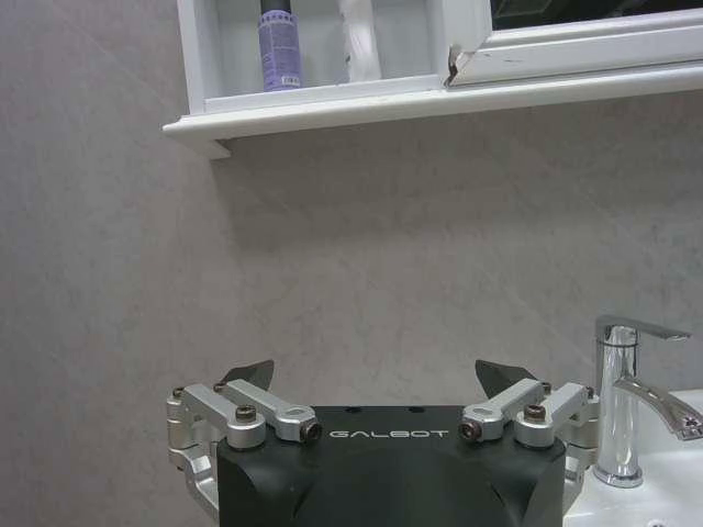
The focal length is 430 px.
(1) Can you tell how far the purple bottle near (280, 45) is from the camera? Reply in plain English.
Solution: The purple bottle near (280, 45) has a depth from the camera of 471 millimetres.
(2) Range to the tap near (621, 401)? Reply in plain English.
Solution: The camera's distance to the tap near (621, 401) comes out to 481 millimetres.
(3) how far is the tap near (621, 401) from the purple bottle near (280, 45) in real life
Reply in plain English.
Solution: In the real scene, the purple bottle near (280, 45) and the tap near (621, 401) are separated by 549 millimetres, point to point.
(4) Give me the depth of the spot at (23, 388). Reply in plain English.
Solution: The camera's distance to the spot at (23, 388) comes out to 591 millimetres.
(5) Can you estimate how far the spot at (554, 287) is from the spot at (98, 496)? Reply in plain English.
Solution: The straight-line distance between the spot at (98, 496) and the spot at (554, 287) is 689 millimetres.
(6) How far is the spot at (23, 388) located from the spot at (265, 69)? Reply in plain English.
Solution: Going straight from the spot at (23, 388) to the spot at (265, 69) covers 540 millimetres.
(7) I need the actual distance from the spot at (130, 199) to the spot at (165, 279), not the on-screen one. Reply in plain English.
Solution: The distance from the spot at (130, 199) to the spot at (165, 279) is 116 millimetres.
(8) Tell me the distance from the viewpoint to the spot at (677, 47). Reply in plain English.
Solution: Along the camera's viewing axis, the spot at (677, 47) is 434 millimetres out.
